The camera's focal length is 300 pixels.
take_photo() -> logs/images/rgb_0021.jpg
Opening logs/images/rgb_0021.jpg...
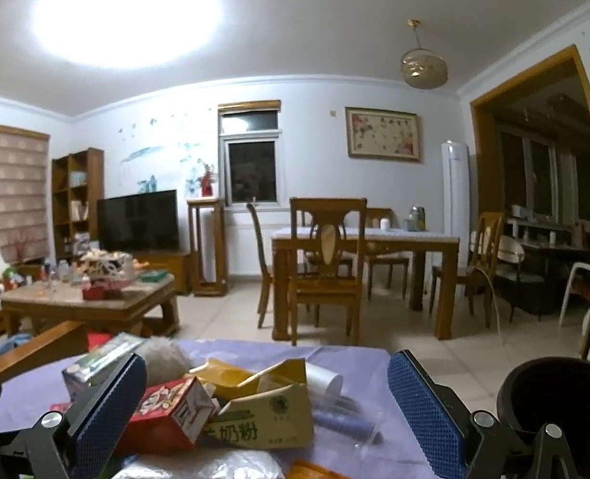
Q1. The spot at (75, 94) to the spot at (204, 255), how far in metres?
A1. That's roughly 3.00 meters.

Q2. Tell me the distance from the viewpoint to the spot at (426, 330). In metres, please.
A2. It's roughly 2.30 meters from the lens.

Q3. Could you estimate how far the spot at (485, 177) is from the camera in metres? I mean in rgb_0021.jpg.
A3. It's about 3.45 meters away.

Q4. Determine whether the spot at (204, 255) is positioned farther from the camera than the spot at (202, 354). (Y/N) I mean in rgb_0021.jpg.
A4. Y

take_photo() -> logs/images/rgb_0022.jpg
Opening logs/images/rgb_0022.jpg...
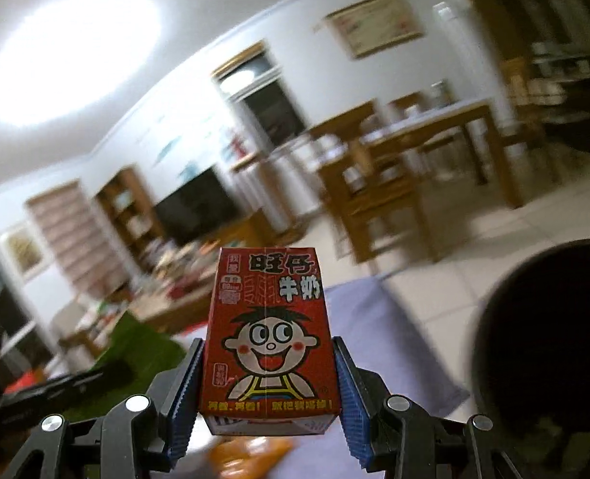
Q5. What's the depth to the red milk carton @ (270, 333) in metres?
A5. It's 0.11 meters away.

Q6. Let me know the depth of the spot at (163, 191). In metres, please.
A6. About 4.02 meters from the camera.

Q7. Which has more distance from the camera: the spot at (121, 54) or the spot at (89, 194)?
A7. The spot at (89, 194) is the more distant one.

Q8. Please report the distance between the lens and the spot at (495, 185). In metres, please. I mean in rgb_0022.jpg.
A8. Maybe 2.30 meters.

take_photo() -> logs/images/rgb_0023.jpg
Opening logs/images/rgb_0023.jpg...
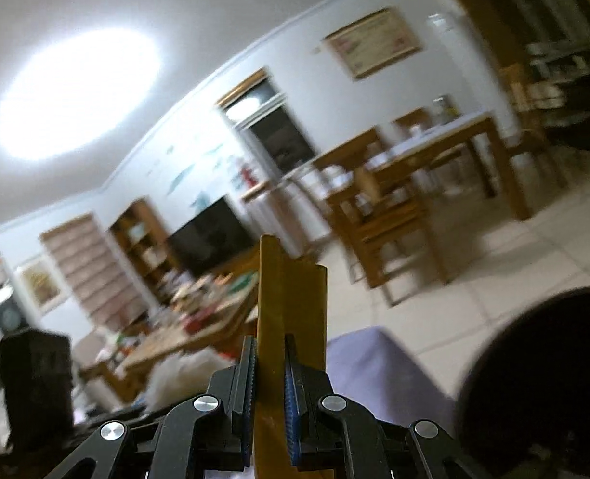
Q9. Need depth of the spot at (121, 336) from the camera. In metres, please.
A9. It's 3.04 meters away.

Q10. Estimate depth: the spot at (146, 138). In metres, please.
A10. 3.89 meters or so.

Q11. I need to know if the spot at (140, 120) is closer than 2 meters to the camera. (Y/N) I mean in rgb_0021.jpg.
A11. N

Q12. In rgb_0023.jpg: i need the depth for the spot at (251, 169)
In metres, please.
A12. Somewhere near 3.55 meters.

